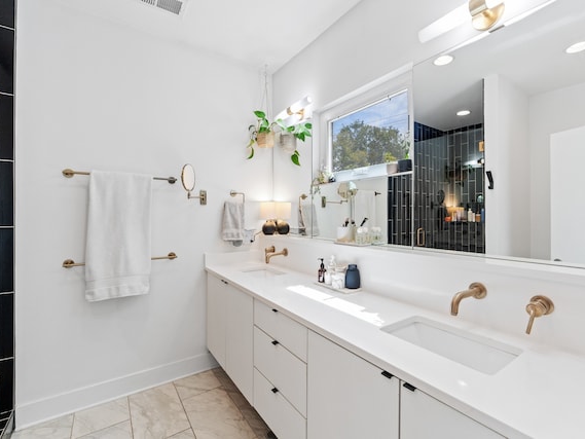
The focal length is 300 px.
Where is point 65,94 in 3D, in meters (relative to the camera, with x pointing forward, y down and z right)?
(2.00, -0.80, -1.44)

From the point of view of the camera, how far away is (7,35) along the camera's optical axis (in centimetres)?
182

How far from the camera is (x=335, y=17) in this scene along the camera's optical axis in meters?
2.09

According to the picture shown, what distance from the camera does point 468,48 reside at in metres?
1.37

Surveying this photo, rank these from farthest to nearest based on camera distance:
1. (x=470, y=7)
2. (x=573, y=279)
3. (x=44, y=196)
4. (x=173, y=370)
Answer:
(x=173, y=370)
(x=44, y=196)
(x=470, y=7)
(x=573, y=279)

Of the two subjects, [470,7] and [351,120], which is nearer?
[470,7]

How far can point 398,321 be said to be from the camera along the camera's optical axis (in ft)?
4.02

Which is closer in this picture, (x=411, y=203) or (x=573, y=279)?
(x=573, y=279)

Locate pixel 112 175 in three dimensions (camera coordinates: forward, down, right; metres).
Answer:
(2.08, -0.30, -1.20)

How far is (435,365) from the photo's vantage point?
867 mm

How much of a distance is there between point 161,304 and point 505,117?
2414 mm

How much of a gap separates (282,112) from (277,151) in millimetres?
347

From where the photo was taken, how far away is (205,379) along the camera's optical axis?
2.34 m

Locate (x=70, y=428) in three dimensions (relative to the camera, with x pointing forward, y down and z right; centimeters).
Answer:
(186, 124, -131)

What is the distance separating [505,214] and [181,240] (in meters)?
2.11

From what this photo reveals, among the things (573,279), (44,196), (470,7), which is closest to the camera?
(573,279)

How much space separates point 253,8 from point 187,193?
1.37 m

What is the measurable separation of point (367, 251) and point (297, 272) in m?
0.73

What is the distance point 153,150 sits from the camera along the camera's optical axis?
7.51 ft

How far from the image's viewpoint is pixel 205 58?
2.49 m

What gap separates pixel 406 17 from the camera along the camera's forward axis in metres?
1.66

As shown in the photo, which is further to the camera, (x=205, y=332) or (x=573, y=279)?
(x=205, y=332)

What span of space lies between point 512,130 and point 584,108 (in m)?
0.22
